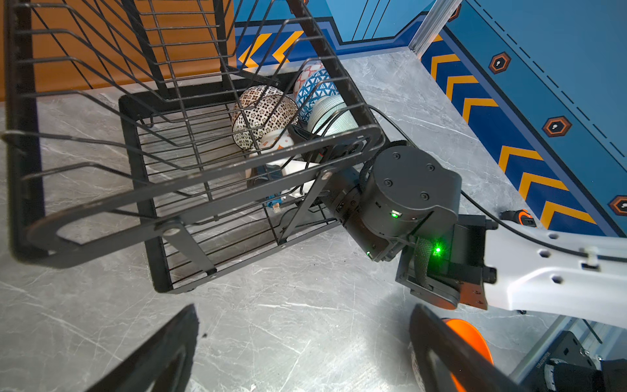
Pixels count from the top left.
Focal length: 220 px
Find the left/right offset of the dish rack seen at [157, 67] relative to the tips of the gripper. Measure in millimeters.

left by 203 mm

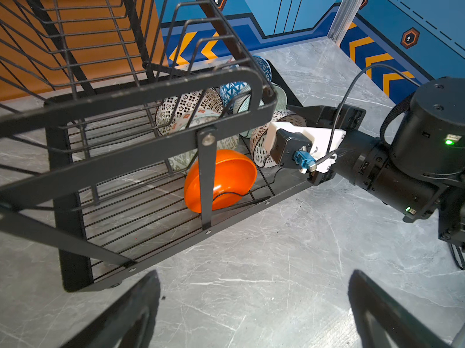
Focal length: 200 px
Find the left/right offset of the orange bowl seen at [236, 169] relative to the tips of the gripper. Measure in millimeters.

left by 26 mm

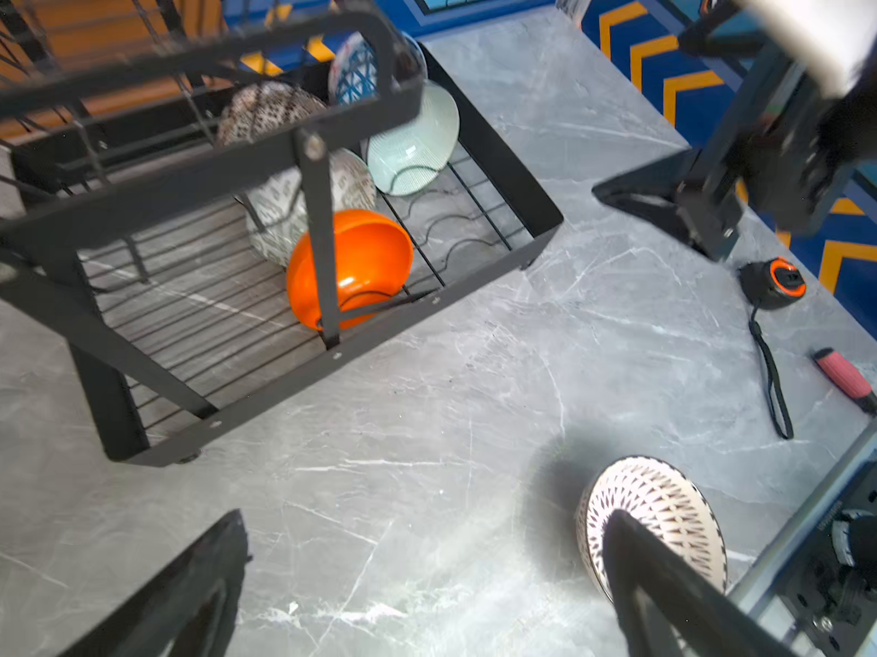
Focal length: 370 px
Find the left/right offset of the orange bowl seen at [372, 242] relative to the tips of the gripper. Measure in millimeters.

left by 43 mm

